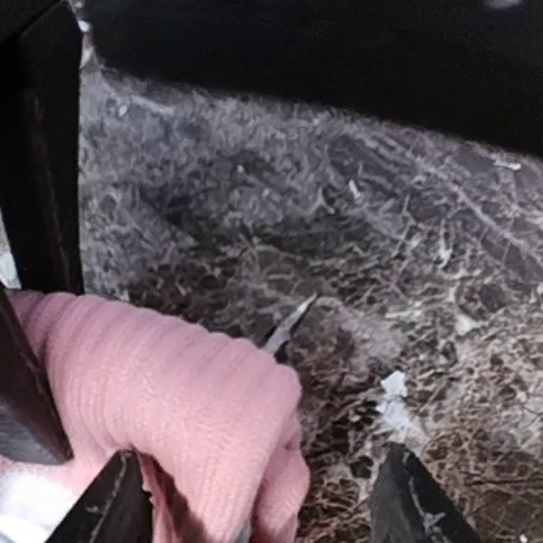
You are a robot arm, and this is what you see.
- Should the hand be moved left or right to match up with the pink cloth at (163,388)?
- Left.
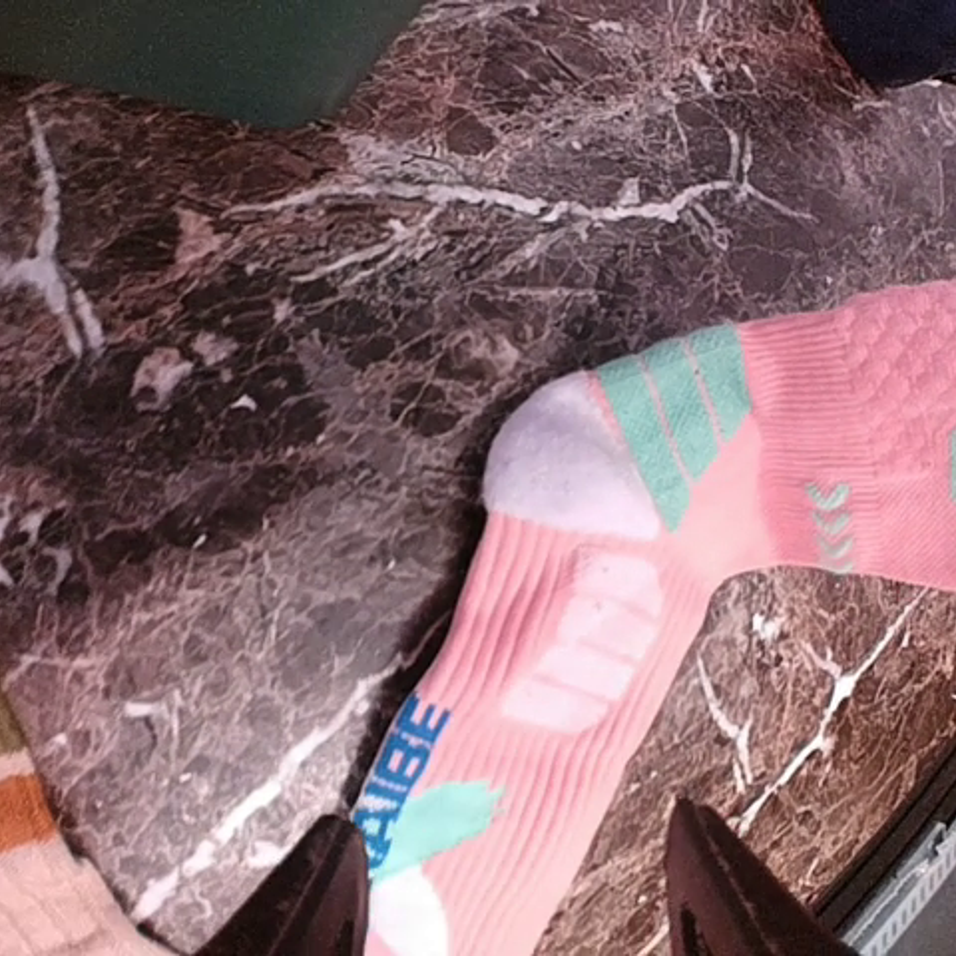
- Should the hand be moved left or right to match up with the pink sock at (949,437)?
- Right.
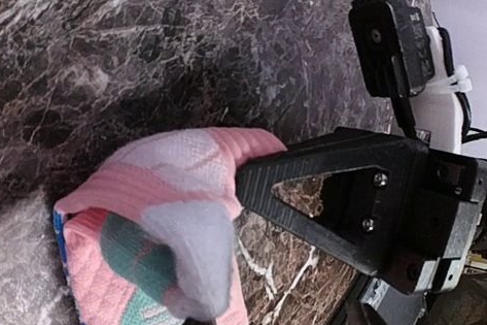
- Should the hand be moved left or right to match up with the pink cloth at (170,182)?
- Left.
